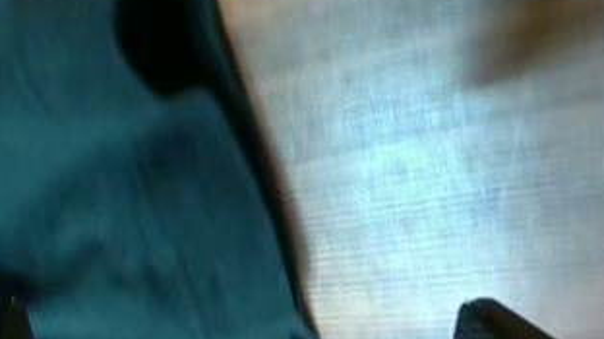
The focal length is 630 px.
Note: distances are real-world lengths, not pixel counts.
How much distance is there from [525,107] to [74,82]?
0.092 meters

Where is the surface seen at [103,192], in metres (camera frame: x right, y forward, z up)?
(-0.050, 0.154, -0.006)

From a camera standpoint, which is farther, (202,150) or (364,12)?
(202,150)

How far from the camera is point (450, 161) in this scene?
12.9 centimetres

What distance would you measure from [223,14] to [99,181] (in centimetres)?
5.9

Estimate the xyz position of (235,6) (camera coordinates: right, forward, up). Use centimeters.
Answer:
(-1.3, 11.7, 3.1)

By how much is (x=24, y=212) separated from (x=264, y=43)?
0.289ft

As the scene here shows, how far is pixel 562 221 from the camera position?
0.133m

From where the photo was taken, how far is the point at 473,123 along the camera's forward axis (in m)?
0.122

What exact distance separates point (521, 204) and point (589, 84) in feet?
0.098

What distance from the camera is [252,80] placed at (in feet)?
0.415

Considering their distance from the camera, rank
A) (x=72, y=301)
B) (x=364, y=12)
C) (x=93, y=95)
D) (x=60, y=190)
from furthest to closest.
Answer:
(x=72, y=301), (x=60, y=190), (x=93, y=95), (x=364, y=12)

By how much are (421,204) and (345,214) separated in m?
0.017

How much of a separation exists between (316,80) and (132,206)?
6.1cm

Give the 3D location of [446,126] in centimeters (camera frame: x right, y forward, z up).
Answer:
(2.7, 12.4, 0.8)

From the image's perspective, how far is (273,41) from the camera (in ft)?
0.394

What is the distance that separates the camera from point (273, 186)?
144 mm

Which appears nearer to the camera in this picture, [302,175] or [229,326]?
[302,175]

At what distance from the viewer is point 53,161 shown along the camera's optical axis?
151 mm

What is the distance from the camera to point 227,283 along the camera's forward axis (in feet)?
0.542

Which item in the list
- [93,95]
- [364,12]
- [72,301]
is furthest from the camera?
[72,301]

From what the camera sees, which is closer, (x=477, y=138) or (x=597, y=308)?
(x=477, y=138)

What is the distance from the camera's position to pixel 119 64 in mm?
128
